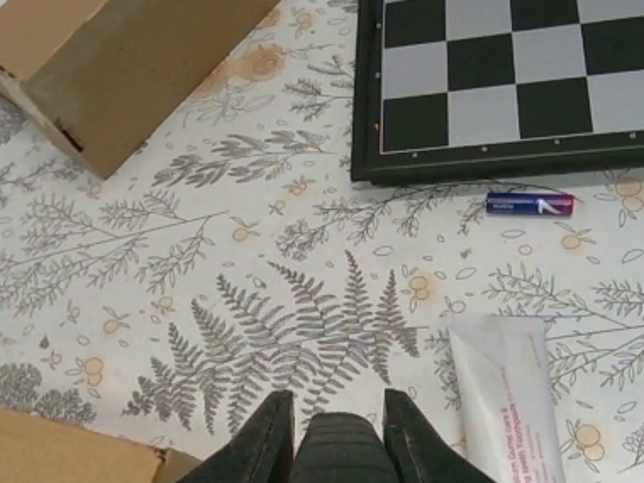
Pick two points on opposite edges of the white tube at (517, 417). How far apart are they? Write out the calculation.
Real span ≈ 4.0 cm
Opposite edges: (464, 425), (554, 412)
Span in the image = √((554 - 464)² + (425 - 412)²) = 91 px
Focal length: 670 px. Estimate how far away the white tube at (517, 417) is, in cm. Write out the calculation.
Distance from the camera = focal length · real span / span in the image = 670 · 4.0 / 91 = 29.5 cm
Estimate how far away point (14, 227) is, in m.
0.413
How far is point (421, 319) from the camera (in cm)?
33.2
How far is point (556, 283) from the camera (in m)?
0.324
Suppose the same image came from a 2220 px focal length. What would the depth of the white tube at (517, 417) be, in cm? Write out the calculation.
Distance from the camera = focal length · real span / span in the image = 2220 · 4.0 / 91 = 97.6 cm
